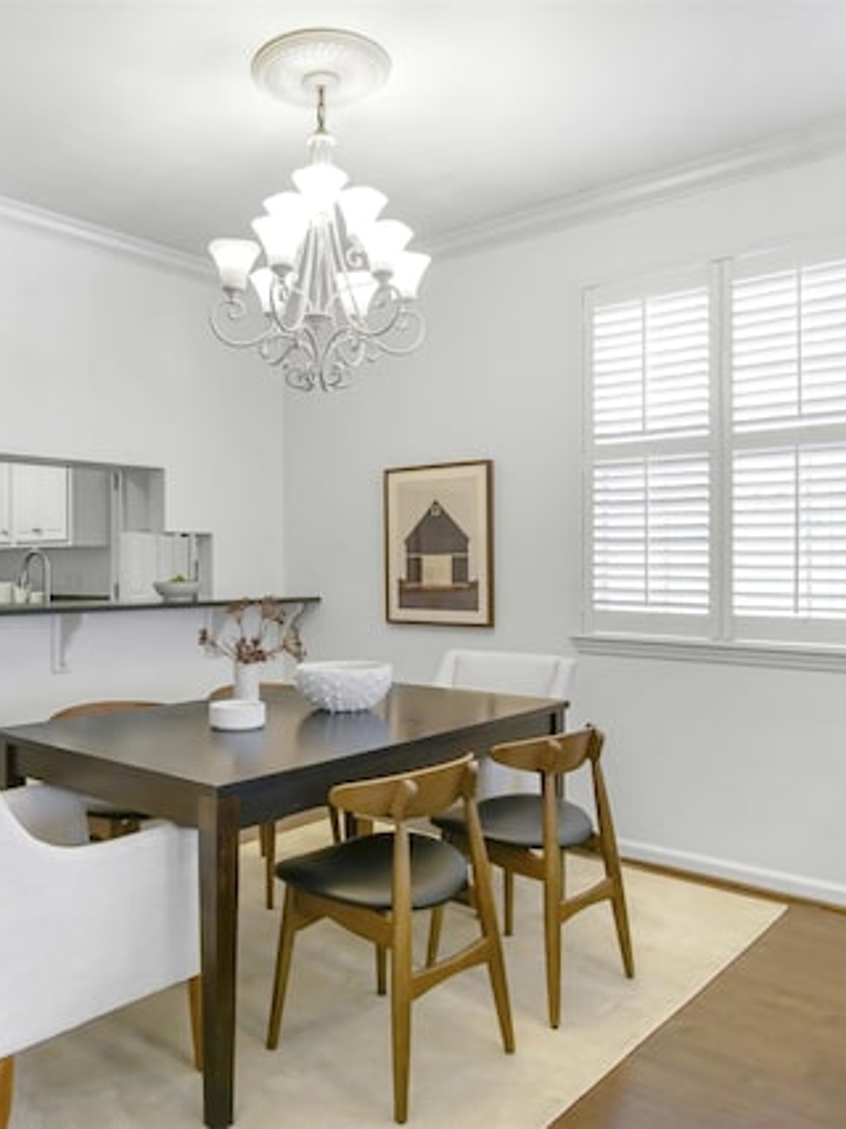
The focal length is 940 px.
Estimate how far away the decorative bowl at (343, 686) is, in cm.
291.2
